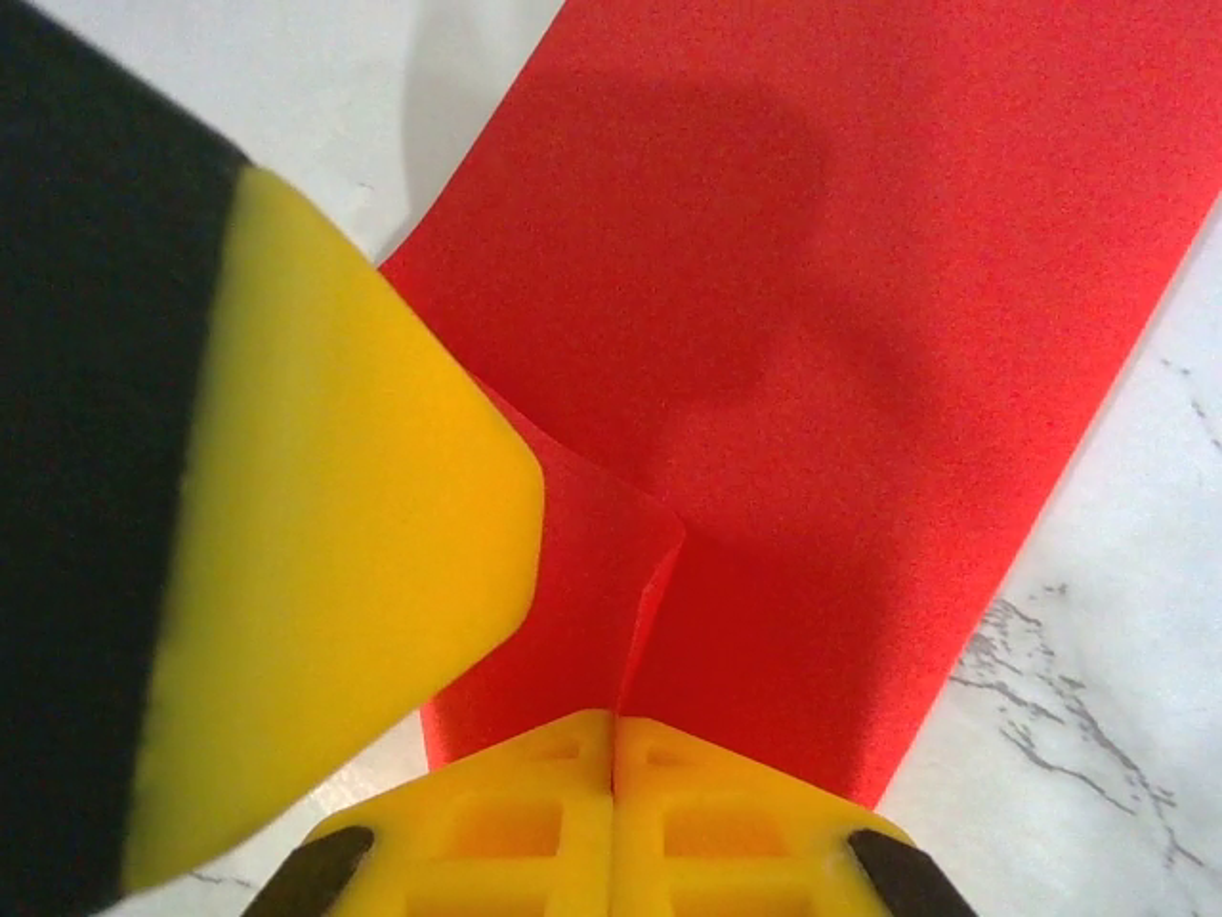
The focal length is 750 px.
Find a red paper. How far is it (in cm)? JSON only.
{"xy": [821, 268], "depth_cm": 10.0}
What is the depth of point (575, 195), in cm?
11.4
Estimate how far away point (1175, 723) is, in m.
0.083
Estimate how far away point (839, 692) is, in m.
0.090
